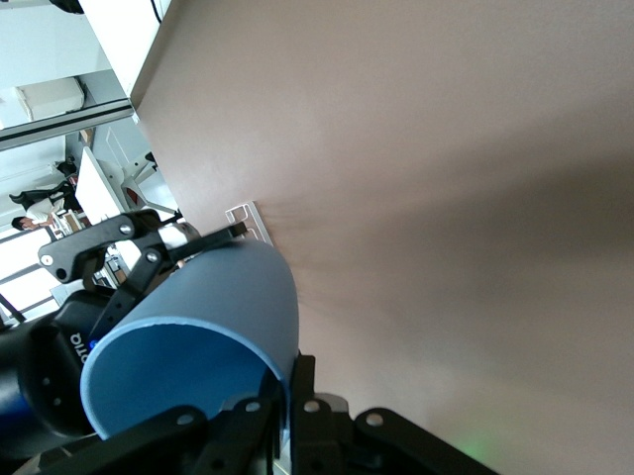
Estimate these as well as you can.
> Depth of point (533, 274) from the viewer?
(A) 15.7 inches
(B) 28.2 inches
A
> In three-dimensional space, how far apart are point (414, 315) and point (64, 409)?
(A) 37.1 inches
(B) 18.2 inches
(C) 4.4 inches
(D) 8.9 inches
B
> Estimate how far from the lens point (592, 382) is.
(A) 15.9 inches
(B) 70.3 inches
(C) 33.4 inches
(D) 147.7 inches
A
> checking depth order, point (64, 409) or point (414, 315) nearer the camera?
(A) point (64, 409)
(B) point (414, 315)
A
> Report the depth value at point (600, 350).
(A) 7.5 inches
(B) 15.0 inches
B
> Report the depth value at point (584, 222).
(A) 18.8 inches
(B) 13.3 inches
B
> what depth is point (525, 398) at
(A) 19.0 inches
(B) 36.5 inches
A
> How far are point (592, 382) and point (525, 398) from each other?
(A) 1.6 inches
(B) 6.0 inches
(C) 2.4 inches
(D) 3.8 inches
D
